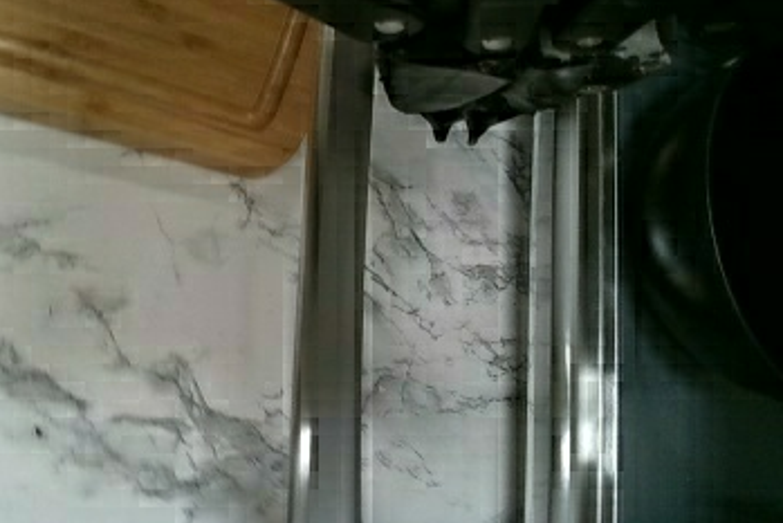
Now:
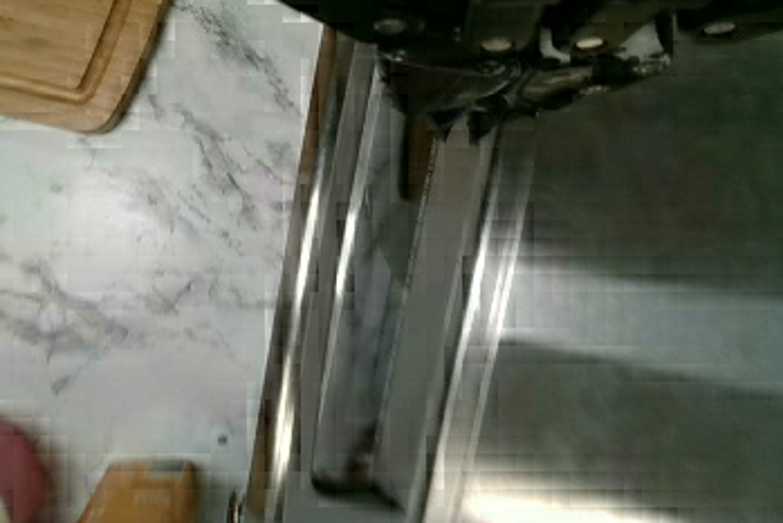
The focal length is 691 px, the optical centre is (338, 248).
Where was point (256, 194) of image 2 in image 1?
[445, 256]
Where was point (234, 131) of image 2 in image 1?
[414, 177]
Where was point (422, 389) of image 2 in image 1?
out of view
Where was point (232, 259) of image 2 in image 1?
[425, 344]
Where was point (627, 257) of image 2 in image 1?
out of view
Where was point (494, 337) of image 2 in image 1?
out of view
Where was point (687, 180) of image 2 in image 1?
out of view
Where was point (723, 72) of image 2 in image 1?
out of view
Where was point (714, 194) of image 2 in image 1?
out of view
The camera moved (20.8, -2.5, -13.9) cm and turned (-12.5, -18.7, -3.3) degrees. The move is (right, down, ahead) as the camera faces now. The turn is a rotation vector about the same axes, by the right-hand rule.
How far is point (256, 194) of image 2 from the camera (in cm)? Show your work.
Match in image 1: (445, 256)
Lens distortion: small
Without the rotation = (445, 256) rotated by (12.5, 18.7, 3.3) degrees = (708, 108)
Shift in x = 708 - 256 = 452 px
Pixels from centre = 708 - 338 = 370 px
Depth = (focal length * move right - pixels from centre * move ahead) / shift = (691 * 20.8 - 370 * (-13.9)) / 452 = (14372.8 - (-5143)) / 452 = 19515.8 / 452 = 43.2 cm
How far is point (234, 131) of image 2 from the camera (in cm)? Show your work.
Match in image 1: (414, 177)
Lens distortion: small
Without the rotation = (414, 177) rotated by (12.5, 18.7, 3.3) degrees = (681, 14)
Shift in x = 681 - 234 = 447 px
Pixels from centre = 681 - 338 = 343 px
Depth = (focal length * move right - pixels from centre * move ahead) / shift = (691 * 20.8 - 343 * (-13.9)) / 447 = (14372.8 - (-4767.7)) / 447 = 19140.5 / 447 = 42.8 cm
